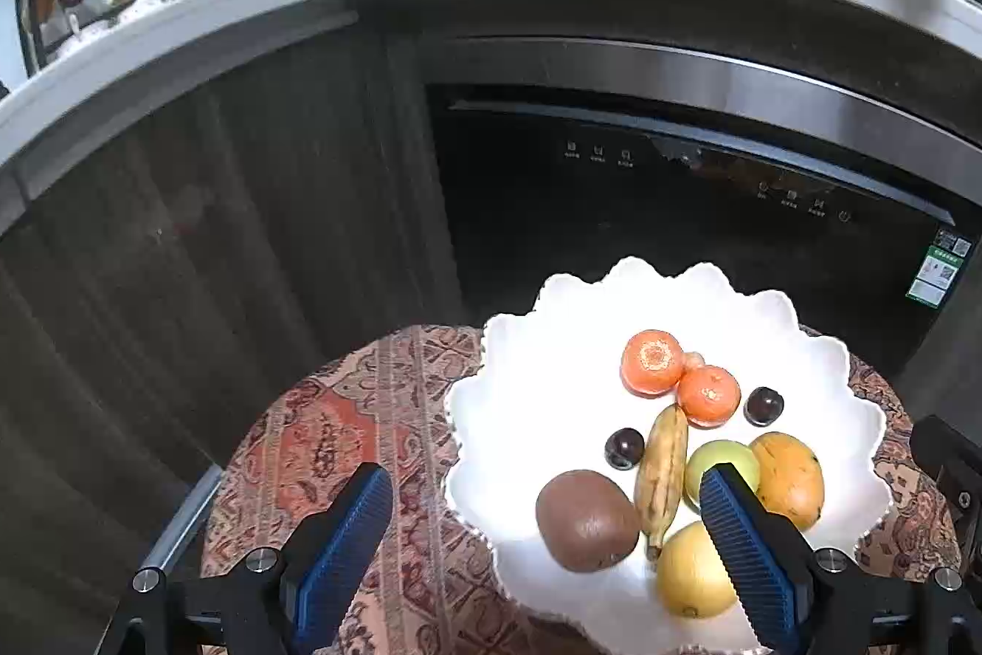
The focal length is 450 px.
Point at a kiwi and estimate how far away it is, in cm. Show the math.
Position in the image: (586, 516)
Edge pixels: (543, 541), (628, 498)
Size in pixels = √((628 - 543)² + (541 - 498)²) = 95 px
Actual size ≈ 5.3 cm
Depth = focal length · actual size / size in pixels = 450 · 5.3 / 95 = 25.1 cm
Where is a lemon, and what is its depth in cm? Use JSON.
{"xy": [692, 576], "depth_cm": 20.1}
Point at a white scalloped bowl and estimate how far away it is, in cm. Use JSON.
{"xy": [544, 399], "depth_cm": 32.2}
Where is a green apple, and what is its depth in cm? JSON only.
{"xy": [713, 453], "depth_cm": 25.8}
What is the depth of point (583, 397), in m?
0.335
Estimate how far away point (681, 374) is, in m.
0.322
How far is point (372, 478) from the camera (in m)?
0.104
